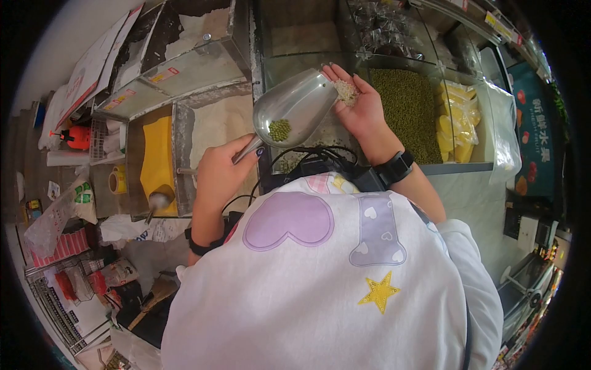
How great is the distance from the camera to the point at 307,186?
0.22 m

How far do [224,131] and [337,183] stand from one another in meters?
0.50

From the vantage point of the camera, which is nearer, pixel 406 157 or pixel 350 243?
pixel 350 243

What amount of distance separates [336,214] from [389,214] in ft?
0.17

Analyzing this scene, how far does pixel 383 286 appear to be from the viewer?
12.0 cm

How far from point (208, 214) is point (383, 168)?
26.0cm

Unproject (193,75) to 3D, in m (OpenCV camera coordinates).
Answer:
(-0.275, -0.320, 0.431)

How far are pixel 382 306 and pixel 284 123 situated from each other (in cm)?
28.7

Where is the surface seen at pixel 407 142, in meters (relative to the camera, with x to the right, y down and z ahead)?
(0.395, -0.144, 0.522)

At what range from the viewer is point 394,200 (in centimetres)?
16.3

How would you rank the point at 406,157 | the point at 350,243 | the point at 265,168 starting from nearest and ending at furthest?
the point at 350,243
the point at 406,157
the point at 265,168

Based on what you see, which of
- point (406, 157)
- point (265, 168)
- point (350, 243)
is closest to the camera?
point (350, 243)

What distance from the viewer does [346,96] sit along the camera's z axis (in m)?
0.29

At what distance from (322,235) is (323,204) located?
3.0 centimetres

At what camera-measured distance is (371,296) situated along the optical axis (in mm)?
118

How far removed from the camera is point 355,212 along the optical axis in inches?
6.34

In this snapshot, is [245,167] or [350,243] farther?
[245,167]

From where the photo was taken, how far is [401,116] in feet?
1.63

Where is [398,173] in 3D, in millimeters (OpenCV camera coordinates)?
(160, -19, 242)

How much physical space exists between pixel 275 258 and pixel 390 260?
9.5 cm

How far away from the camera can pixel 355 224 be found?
15.6 centimetres

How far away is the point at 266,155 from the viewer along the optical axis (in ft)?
1.53
